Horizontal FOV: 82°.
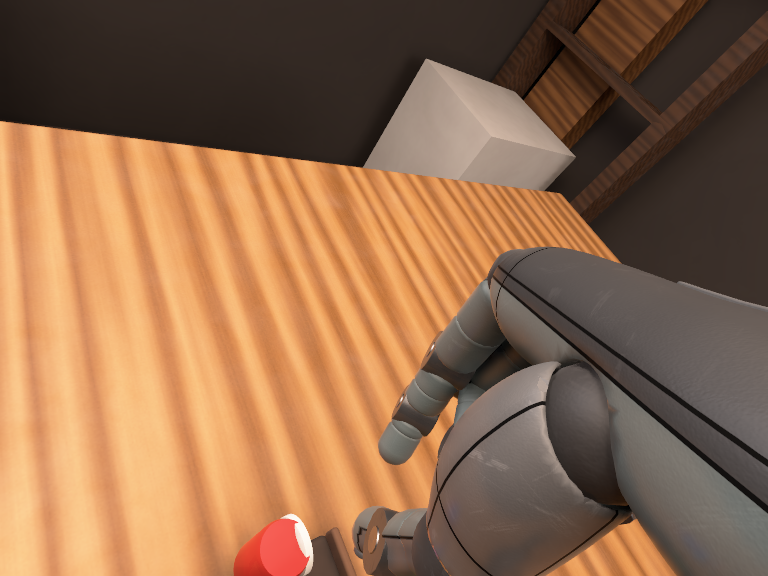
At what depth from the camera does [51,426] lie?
314 mm

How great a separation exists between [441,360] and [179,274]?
0.354 m

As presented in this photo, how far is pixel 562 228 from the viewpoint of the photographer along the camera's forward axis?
1.039m

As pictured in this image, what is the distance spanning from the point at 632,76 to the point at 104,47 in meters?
2.102

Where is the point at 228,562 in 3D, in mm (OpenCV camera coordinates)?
(-111, 196, 316)

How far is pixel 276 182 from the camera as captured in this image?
614mm

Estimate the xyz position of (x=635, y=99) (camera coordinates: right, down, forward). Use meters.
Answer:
(0.993, -0.744, 1.749)

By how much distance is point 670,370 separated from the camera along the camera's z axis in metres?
0.068

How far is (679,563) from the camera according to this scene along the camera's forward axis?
0.061 m

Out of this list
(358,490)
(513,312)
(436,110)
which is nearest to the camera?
(513,312)

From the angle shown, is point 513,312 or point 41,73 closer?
point 513,312

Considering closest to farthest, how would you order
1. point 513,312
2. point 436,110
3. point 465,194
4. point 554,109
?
1. point 513,312
2. point 465,194
3. point 436,110
4. point 554,109

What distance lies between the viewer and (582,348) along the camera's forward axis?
8.7 cm

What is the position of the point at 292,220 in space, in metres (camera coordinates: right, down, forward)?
(-0.120, -0.088, 0.581)

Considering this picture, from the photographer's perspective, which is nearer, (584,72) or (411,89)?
(411,89)

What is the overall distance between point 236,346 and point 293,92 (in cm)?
163.4

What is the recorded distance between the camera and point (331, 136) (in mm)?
2082

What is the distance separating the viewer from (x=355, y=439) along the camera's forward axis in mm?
426

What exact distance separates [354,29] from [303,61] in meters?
0.230

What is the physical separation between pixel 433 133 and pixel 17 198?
1.625 meters

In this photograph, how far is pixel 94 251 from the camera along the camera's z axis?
1.358 feet

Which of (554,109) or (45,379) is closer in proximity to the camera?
(45,379)

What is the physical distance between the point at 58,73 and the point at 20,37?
0.413 feet
